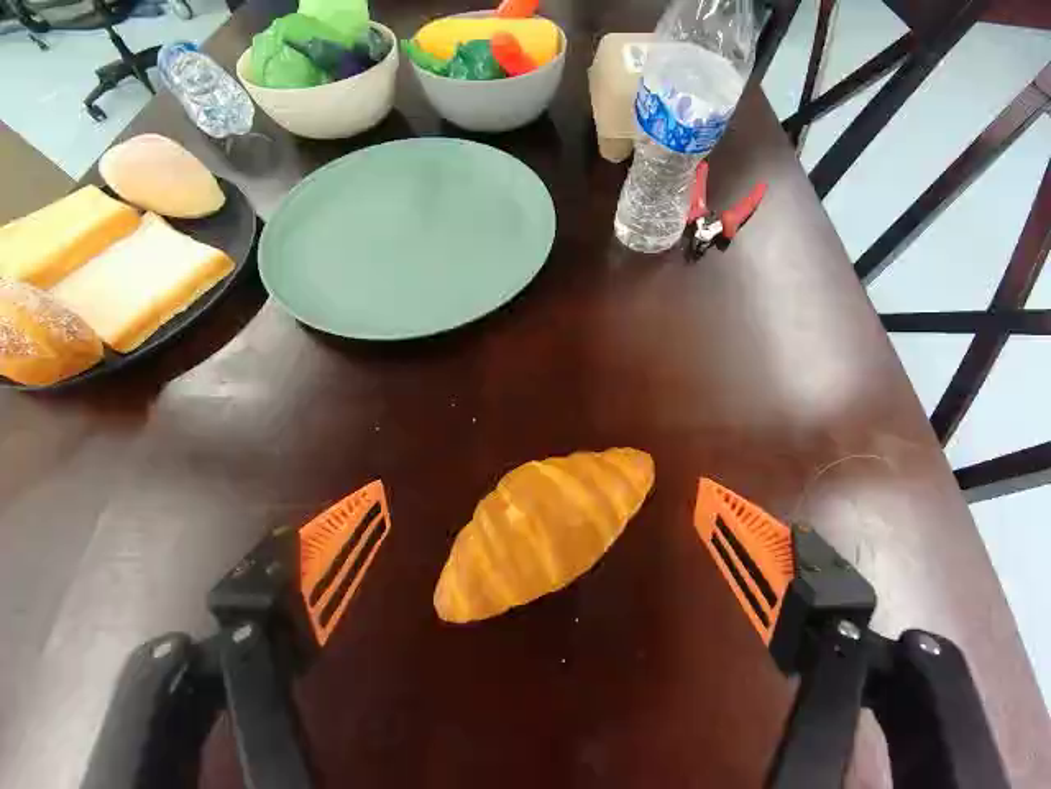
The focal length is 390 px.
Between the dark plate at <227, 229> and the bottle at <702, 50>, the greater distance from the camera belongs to the dark plate.
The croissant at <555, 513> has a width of 6.2 cm.
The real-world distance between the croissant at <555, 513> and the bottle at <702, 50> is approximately 27.5 cm.
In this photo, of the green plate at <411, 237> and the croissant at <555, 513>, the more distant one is the green plate.
